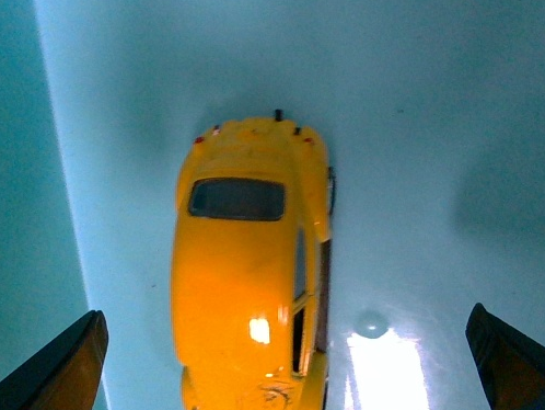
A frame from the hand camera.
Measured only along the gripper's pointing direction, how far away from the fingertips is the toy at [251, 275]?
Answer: 0.006 meters.
